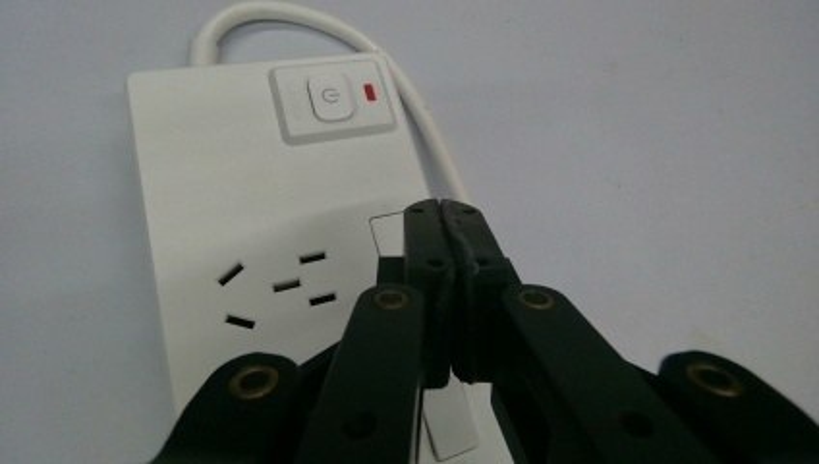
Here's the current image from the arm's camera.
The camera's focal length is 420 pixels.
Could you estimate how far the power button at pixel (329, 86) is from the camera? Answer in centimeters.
Roughly 14 centimeters

